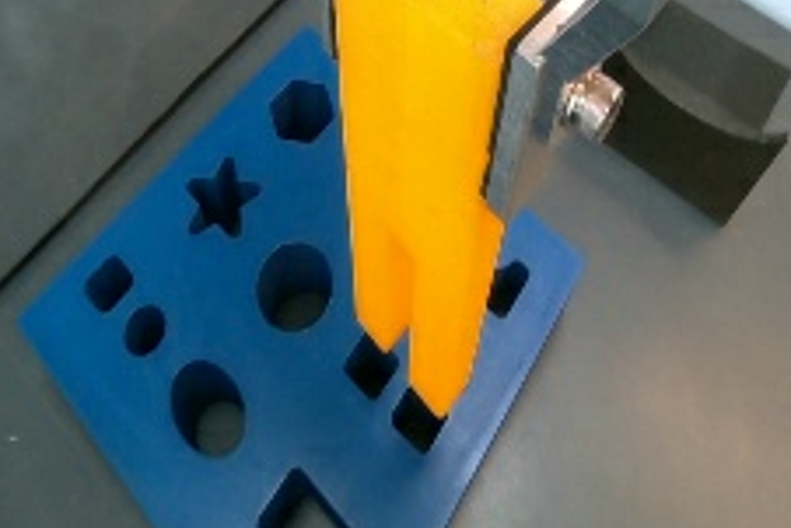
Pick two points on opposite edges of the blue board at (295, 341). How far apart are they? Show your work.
Physical size ≈ 22.7 cm
Endpoints: (141, 193), (459, 498)
Size in pixels = √((459 − 141)² + (498 − 193)²) = 441 px
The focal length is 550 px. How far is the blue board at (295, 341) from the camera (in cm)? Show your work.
Depth = focal length × physical size / size in pixels = 550 × 22.7 / 441 = 28.3 cm
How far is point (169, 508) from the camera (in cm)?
25.9
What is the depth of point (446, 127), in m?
0.13
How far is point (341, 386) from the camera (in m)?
0.29
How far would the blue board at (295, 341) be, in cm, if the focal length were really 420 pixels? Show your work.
Depth = focal length × physical size / size in pixels = 420 × 22.7 / 441 = 21.6 cm
